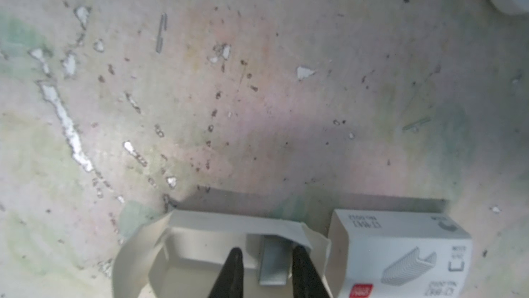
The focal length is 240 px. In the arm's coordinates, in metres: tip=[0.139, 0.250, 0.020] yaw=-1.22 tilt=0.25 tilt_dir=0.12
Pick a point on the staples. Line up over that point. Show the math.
Staples: pixel (272, 263)
Where the gripper would land: (262, 260)
Gap right in the picture ~ 0.004 m
Gap up in the picture ~ 0.000 m
Picture right, in the arm's axes = (cos(yaw), sin(yaw)) = (cos(-1.22), sin(-1.22)) = (0.344, -0.939)
Picture up, in the arm's axes = (-sin(yaw), cos(yaw)) = (0.939, 0.344)
Move = gap right * picture right + gap up * picture up = 0.004 * (0.344, -0.939) + 0.000 * (0.939, 0.344) = (0.001, -0.004) m
Goal = tip + move = (0.139, 0.250) + (0.001, -0.004) = (0.140, 0.246) m
Length of the move = sqrt(0.001**2 + (-0.004)**2) = 0.004 m
Lined up before moving (within 0.02 m)? 0.004 < 0.02, so yes
